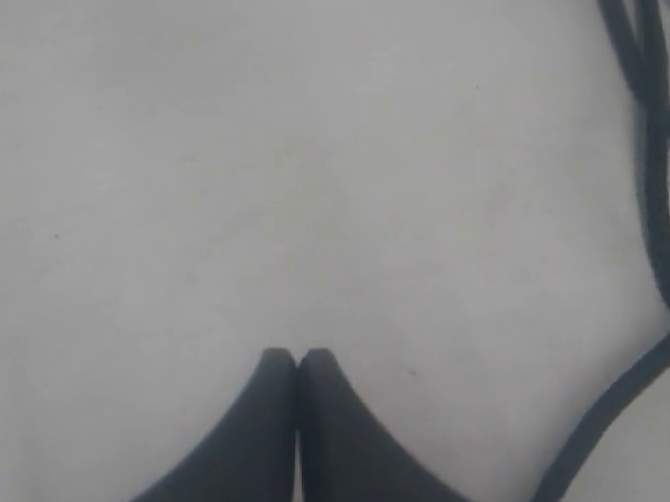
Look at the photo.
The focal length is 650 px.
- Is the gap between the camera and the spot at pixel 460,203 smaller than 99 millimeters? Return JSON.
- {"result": false}
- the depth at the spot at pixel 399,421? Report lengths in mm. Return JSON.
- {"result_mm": 200}
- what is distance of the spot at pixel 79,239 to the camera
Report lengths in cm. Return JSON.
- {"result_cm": 22}
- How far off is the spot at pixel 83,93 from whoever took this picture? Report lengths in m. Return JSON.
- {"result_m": 0.24}
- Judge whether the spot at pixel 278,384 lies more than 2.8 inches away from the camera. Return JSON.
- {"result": true}
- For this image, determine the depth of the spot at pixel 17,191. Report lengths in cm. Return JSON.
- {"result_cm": 22}
